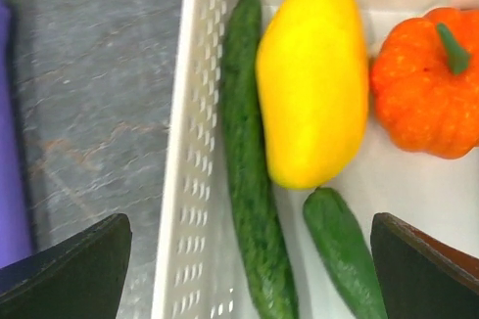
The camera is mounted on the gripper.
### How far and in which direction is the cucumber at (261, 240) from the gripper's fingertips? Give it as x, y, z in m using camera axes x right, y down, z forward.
(0.005, 0.020, 0.085)

